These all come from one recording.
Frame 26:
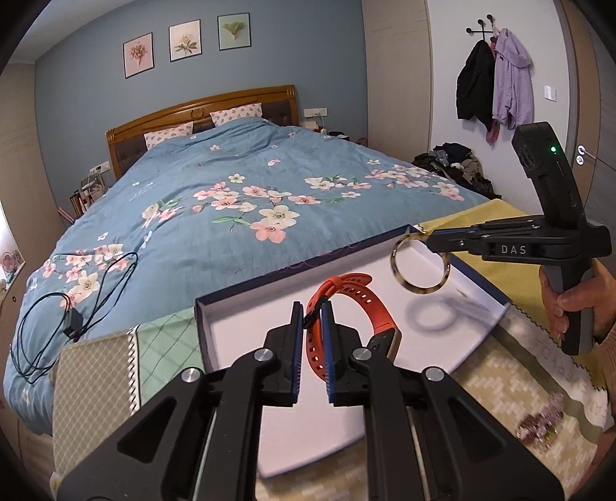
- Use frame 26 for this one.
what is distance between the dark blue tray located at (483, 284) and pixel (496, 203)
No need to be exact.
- 0.37 m.
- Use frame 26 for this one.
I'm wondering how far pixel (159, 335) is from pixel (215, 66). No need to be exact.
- 2.28 m.
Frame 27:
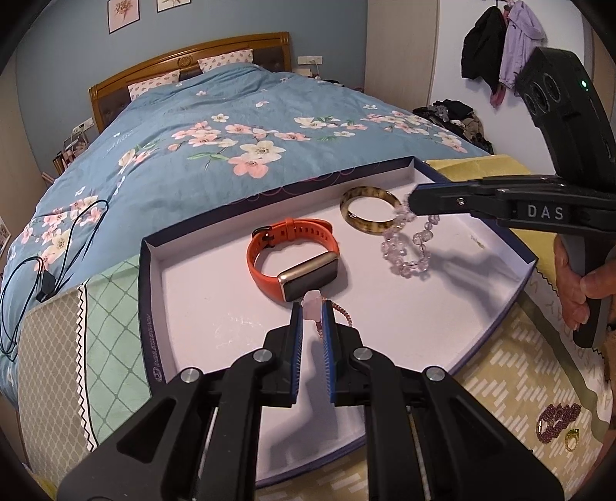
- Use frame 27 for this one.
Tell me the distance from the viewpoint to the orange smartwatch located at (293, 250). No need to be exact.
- 0.19 m.
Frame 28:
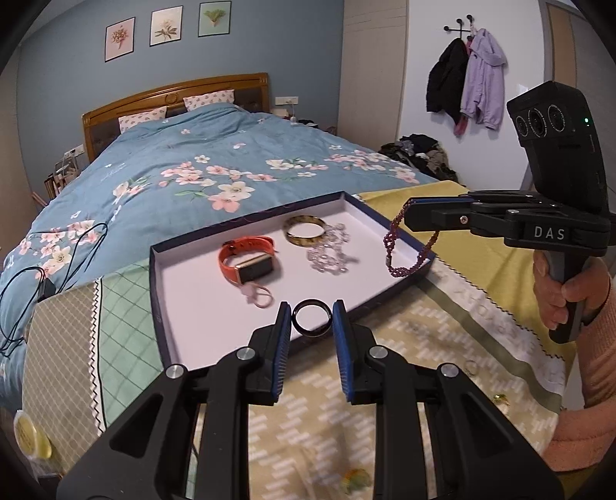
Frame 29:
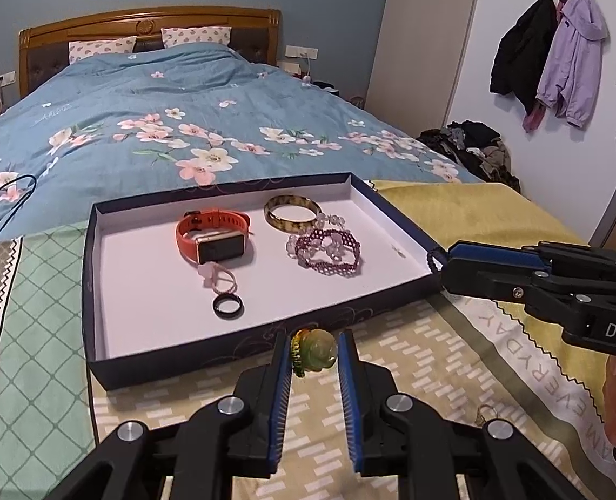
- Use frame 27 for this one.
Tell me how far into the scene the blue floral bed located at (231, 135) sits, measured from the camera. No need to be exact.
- 0.52 m.
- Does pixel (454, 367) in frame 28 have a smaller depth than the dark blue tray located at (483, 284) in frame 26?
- Yes.
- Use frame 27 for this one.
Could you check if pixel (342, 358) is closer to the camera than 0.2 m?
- Yes.
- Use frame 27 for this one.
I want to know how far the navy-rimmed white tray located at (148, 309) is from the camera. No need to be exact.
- 0.13 m.
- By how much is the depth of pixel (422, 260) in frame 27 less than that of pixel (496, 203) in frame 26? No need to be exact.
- 0.27 m.
